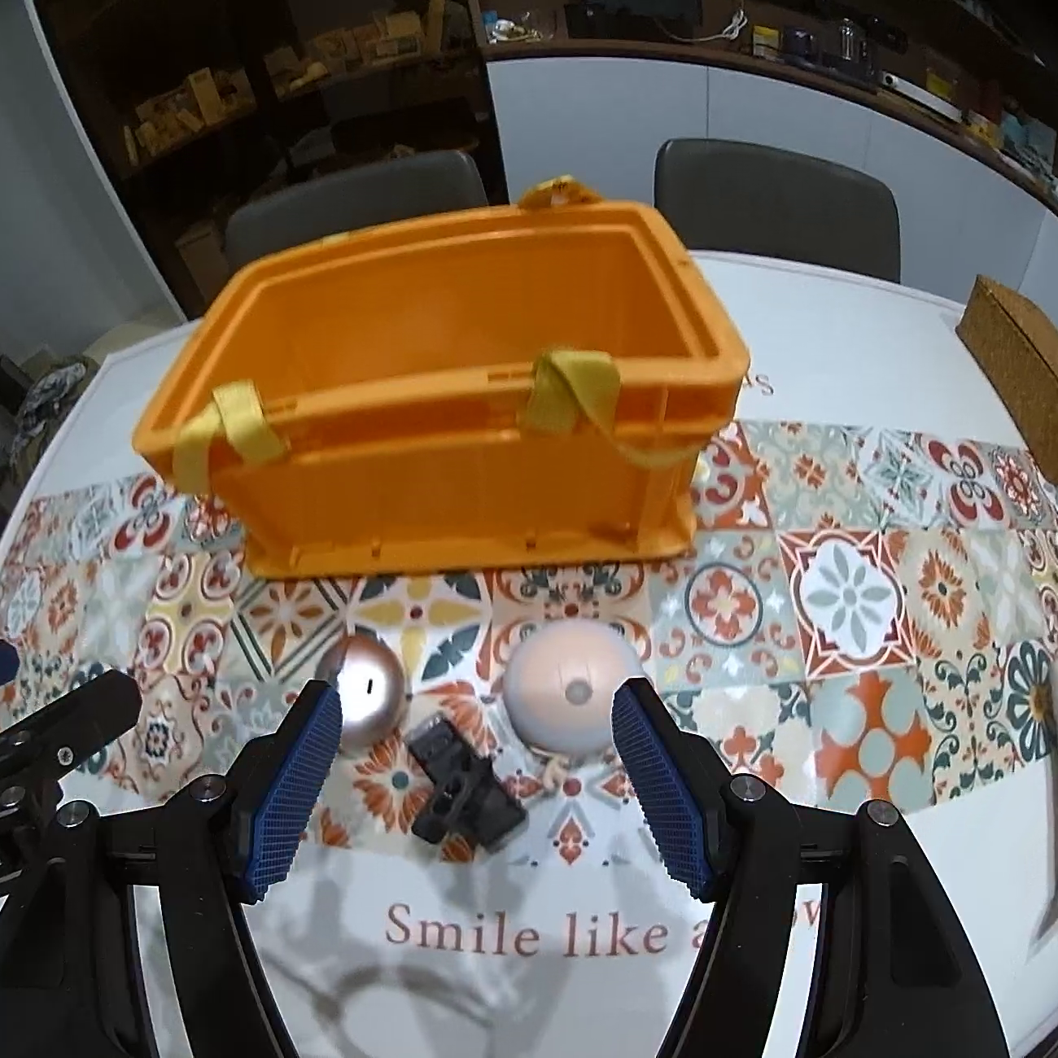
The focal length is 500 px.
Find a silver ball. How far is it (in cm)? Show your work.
Location: (368, 692)
Edge pixels: (348, 635), (382, 741)
Size in pixels = sqrt((382 - 348)**2 + (741 - 635)**2) = 111 px
Actual size ~ 6.0 cm
Distance = focal length * actual size / size in pixels = 500 * 6.0 / 111 = 27.0 cm
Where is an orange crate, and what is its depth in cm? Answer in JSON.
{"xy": [445, 391], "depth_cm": 18.1}
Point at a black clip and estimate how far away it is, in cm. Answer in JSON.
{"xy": [461, 786], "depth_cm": 20.7}
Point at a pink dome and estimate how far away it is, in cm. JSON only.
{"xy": [571, 688], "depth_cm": 22.9}
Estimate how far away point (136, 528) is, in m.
0.387
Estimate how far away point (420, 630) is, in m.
0.294
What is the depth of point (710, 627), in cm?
26.4
